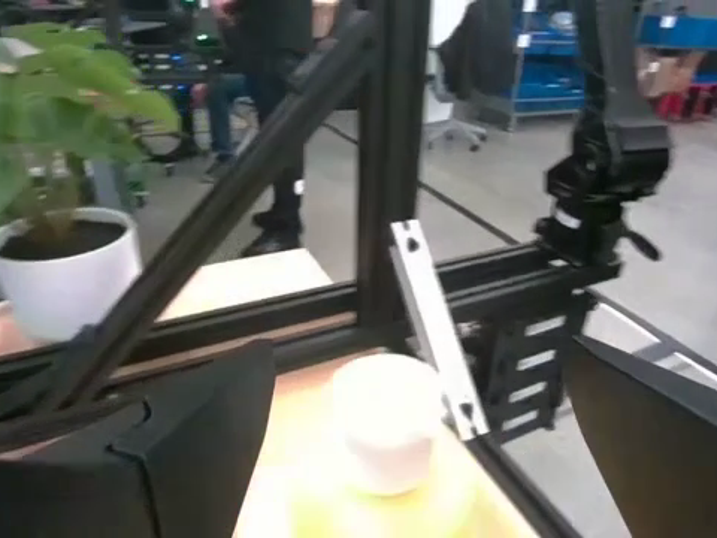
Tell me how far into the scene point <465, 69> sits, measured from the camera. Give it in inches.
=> 123.8 inches, roughly.
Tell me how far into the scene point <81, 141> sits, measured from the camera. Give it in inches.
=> 12.3 inches, roughly.
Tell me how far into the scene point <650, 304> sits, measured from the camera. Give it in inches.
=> 76.7 inches, roughly.
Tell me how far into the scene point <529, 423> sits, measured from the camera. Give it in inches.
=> 20.4 inches, roughly.
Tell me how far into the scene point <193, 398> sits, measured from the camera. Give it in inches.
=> 3.0 inches, roughly.
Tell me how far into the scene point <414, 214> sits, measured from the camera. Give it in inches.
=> 13.7 inches, roughly.
